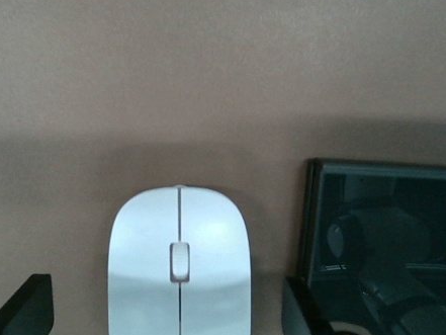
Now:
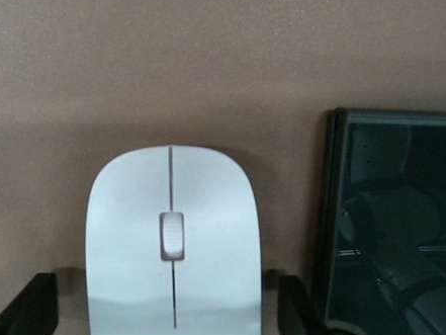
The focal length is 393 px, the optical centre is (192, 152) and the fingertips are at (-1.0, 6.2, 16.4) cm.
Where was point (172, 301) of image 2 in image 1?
[178, 316]
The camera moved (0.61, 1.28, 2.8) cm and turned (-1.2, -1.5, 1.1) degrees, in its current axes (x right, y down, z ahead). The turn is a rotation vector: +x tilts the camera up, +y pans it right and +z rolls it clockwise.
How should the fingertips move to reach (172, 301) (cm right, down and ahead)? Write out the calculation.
In image 1: (178, 316)
Lens distortion: small
Without the rotation = (178, 316) rotated by (1.2, 1.5, -1.1) degrees = (191, 306)
Parallax in x = 191 - 172 = 19 px
Pixels from centre = 191 - 192 = -1 px
Depth = (focal length * move right - pixels from centre * move ahead) / parallax = (393 * 0.61 - (-1) * 2.8) / 19 = (239.73 - (-2.8)) / 19 = 242.53 / 19 = 12.8 cm
Right of the camera = (x - centre x) * depth / focal length = (172 - 192) * 12.8 / 393 = -0.7 cm
Down from the camera = (y - centre y) * depth / focal length = (301 - 152) * 12.8 / 393 = 4.9 cm
Offset = (right, down, depth) - fingertips = (-0.7, 4.9, 12.8) - (-1.0, 6.2, 16.4) = (0.3, -1.3, -3.6) cm
Is that point where the fingertips would close? maybe
